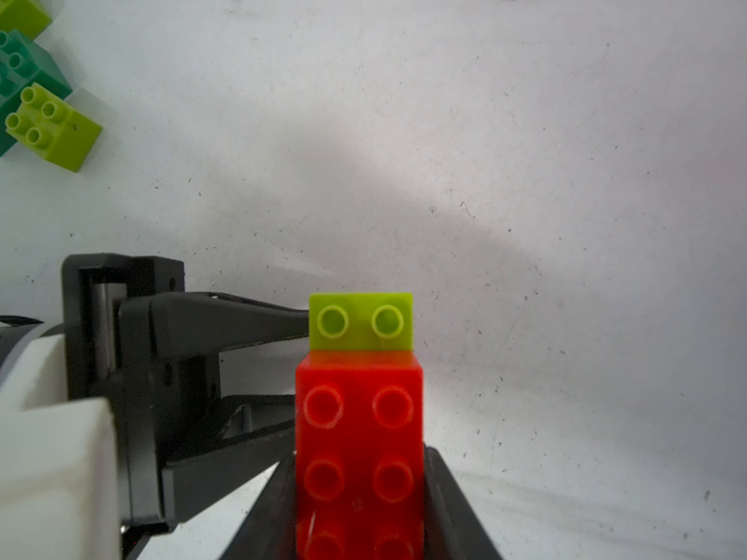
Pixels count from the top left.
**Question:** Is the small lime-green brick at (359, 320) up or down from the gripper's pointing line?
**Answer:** Up

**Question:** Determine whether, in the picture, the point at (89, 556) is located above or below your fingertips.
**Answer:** Below

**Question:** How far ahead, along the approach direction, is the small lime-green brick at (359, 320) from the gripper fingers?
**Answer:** Approximately 2.1 cm

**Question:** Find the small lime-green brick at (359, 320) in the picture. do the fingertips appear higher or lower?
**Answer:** Lower

